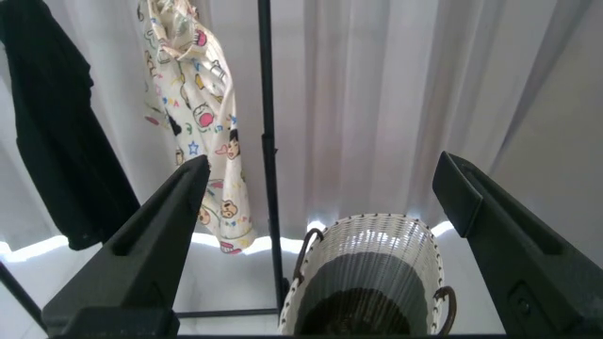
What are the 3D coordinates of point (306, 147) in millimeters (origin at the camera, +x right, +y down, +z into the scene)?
(26, -87, 1134)

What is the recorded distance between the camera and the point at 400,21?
0.91 metres

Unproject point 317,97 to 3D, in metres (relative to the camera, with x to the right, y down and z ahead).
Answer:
(0.062, -0.250, 1.034)

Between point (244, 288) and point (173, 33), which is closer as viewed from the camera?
point (173, 33)

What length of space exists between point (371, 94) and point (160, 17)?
731 millimetres

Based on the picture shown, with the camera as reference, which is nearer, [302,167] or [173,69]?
[173,69]

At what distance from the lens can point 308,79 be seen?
99.9cm

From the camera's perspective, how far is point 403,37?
941mm

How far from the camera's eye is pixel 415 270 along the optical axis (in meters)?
0.89

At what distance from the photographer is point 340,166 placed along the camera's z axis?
121.7 centimetres

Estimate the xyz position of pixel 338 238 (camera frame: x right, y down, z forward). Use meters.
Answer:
(0.109, 0.191, 0.851)

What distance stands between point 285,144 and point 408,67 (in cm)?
49.6

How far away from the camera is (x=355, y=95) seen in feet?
3.44

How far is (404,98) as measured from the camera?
1.06 meters

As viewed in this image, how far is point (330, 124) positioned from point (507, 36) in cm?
62.8

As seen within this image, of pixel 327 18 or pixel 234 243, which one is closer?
pixel 234 243

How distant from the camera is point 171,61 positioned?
1.686ft

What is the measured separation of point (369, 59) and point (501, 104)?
20.92 inches

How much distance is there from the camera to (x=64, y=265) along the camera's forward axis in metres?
1.21

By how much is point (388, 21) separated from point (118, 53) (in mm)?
851

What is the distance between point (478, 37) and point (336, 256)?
82.4 centimetres
